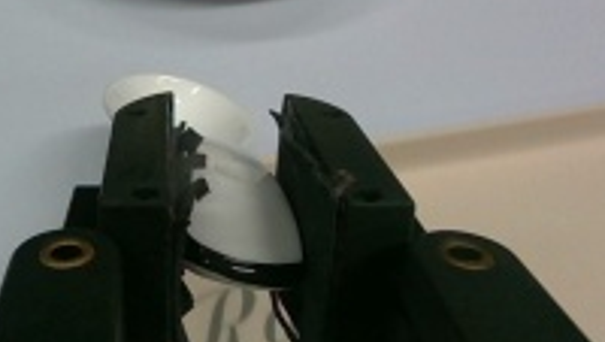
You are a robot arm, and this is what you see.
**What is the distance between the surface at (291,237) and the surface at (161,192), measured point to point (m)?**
0.025 m

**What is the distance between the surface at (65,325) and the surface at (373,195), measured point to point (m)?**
0.041 m

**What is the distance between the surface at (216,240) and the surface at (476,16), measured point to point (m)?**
0.245 m

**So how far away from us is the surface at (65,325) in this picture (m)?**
It's about 0.059 m away.

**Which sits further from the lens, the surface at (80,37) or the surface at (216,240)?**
The surface at (80,37) sits farther back.

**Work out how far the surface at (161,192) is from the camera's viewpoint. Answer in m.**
Looks like 0.078 m.

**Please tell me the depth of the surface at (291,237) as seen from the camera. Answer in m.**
0.096 m from the camera.

